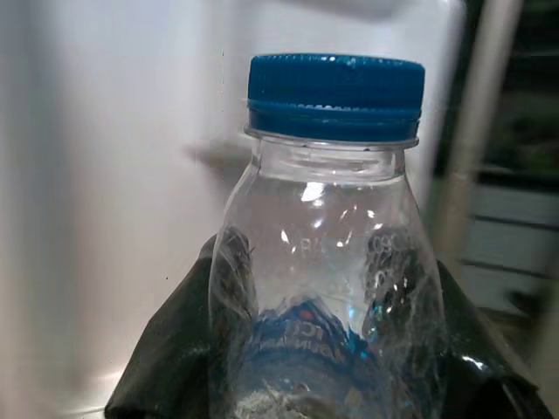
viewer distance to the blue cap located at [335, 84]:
57 mm
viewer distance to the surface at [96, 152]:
214 mm
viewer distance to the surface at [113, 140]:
218 mm
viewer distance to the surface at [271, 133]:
66 mm
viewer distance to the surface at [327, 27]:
246 mm
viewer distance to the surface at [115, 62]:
205 mm
